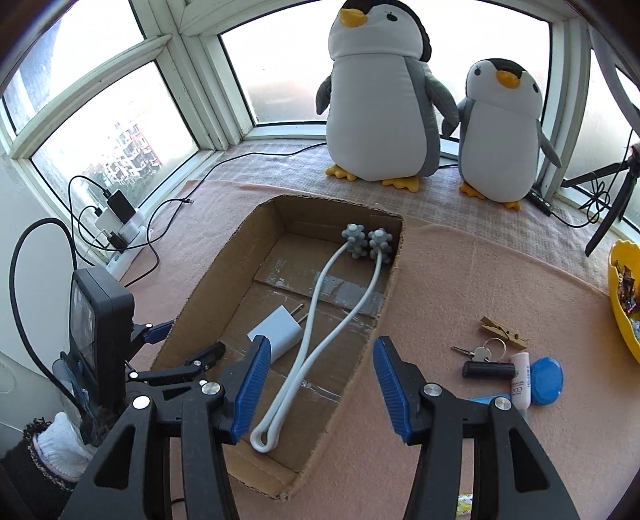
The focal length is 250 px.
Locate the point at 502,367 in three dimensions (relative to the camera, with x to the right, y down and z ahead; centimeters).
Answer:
(16.4, 8.0, 17.0)

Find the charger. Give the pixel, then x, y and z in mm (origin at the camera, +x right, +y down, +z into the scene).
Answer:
(276,334), at (-41, 52, 222)

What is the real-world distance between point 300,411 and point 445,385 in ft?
0.438

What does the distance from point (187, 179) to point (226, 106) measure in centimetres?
20.4

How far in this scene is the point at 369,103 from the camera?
255mm

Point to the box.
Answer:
(394, 260)

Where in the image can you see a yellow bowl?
(618, 312)

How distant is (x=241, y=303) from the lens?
0.907ft

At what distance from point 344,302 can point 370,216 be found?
0.292 ft

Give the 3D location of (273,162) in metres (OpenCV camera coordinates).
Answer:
(-0.096, -0.233, 0.452)

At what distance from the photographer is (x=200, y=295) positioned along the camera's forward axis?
0.753 ft

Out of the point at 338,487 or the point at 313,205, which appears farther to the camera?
the point at 313,205

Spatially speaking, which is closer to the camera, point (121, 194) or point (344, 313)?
point (344, 313)

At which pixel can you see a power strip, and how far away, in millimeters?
(119, 264), 360 millimeters

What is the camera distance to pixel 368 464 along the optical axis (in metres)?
0.166

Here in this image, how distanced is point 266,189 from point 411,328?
31.6 cm

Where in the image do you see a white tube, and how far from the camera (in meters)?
(522, 378), 0.154 meters

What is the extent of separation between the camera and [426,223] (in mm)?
289

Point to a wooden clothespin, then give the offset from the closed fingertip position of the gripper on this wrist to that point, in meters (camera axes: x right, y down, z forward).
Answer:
(504, 330), offset (0.177, 0.014, 0.059)

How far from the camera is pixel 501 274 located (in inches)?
9.08

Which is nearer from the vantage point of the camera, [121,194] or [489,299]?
[489,299]

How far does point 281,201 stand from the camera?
280 millimetres

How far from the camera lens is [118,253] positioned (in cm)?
36.9
